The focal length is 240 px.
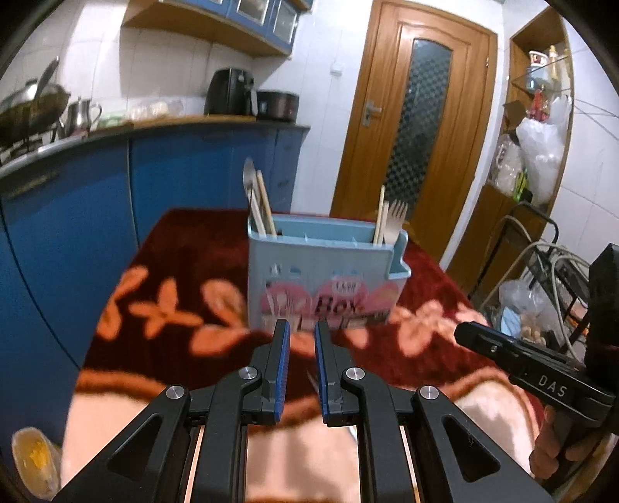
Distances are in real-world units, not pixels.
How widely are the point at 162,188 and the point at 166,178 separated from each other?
3.4cm

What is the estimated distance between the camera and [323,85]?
4.031ft

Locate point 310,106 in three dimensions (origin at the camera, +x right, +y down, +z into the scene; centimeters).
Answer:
(3.9, -104.5, 133.7)

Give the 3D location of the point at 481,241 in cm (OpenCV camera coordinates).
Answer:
(91.7, -12.0, 98.5)

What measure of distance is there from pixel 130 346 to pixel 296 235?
22.7cm

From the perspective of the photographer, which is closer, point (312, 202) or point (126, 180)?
point (126, 180)

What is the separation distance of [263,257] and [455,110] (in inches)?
61.39

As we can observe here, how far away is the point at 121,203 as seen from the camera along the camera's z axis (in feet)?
1.592

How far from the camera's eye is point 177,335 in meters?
0.221

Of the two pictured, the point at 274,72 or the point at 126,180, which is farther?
the point at 274,72

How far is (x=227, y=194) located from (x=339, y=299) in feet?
2.843

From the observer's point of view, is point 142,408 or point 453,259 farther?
point 453,259

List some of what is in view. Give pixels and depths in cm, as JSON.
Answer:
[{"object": "holder", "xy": [327, 271], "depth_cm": 22.9}]

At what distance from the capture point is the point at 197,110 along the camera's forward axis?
3.545ft

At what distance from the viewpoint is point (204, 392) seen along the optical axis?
0.070 meters

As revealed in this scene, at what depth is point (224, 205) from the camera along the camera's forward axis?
96.6cm

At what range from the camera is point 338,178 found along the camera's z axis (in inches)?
59.90

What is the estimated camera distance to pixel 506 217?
1.547 feet
